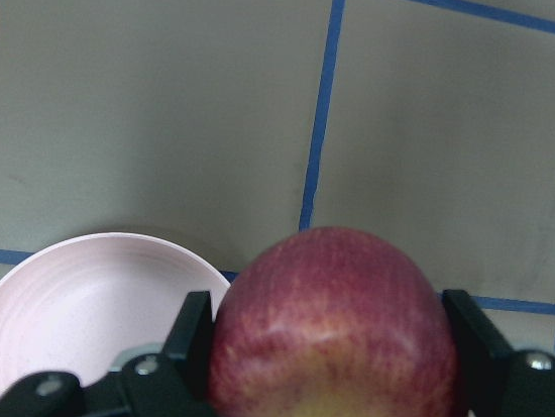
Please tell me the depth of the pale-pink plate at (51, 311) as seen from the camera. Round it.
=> 34 cm
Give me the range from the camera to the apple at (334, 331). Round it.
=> 12 cm
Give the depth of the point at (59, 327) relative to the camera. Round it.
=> 35 cm
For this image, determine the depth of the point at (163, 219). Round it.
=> 35 cm
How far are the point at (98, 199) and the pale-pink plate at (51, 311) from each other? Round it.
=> 9 cm
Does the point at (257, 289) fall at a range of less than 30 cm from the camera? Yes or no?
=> Yes
